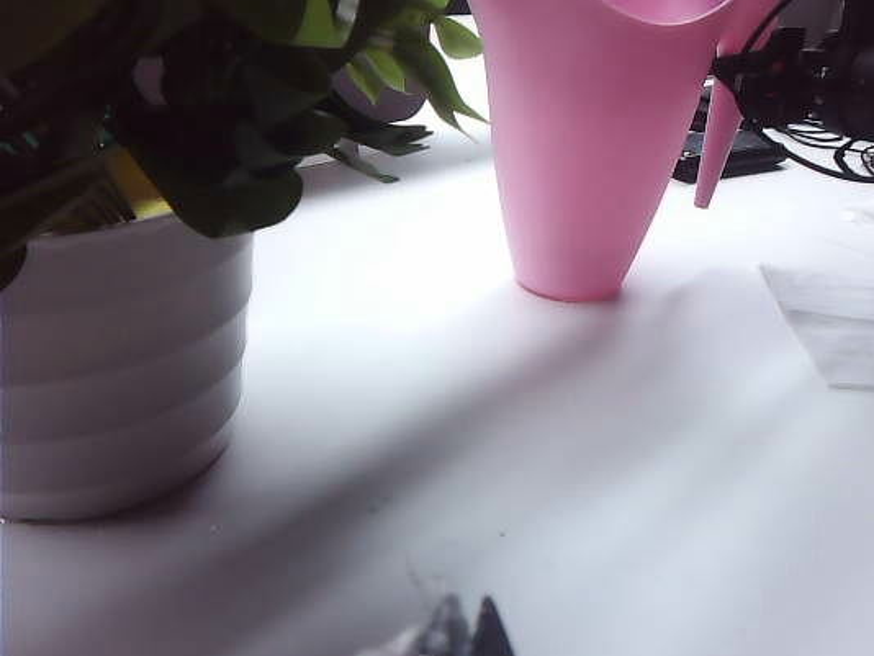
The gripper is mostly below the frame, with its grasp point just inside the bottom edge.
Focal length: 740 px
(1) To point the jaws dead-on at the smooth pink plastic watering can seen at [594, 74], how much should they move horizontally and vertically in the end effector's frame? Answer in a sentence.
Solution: Adjust 3.6 centimeters to the right and 0.6 centimeters up.
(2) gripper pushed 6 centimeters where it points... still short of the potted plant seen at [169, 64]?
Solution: Yes
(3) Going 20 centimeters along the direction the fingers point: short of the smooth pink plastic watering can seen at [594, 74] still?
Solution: Yes
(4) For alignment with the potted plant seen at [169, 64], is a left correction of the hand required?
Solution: Yes
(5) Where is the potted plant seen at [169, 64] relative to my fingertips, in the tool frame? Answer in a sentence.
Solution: Measured from the fingertips in the tool frame, the potted plant seen at [169, 64] lies 7.9 centimeters to the left, 4.8 centimeters up and 12.0 centimeters forward.
